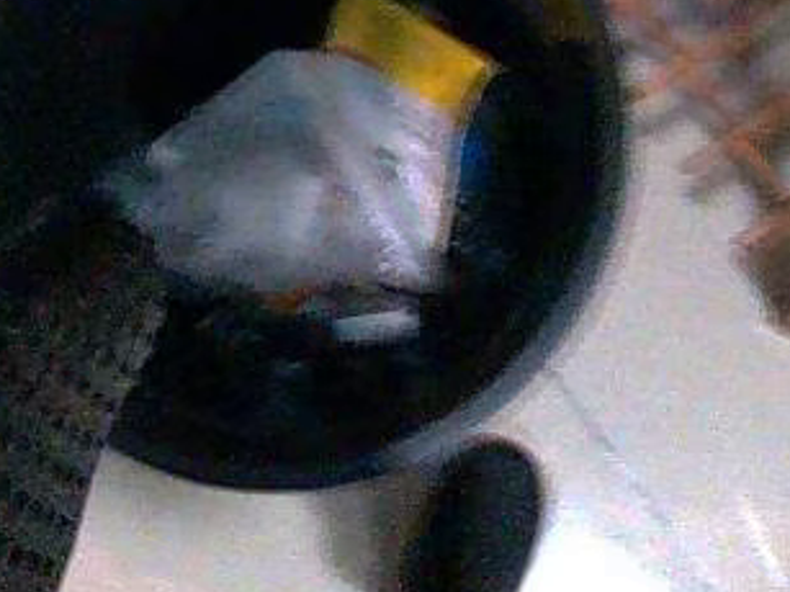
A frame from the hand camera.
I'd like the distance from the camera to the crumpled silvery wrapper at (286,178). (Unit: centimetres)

50.5 centimetres.

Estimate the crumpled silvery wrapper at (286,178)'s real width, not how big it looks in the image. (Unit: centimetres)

11.6 centimetres.

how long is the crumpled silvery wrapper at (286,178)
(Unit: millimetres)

169 millimetres.

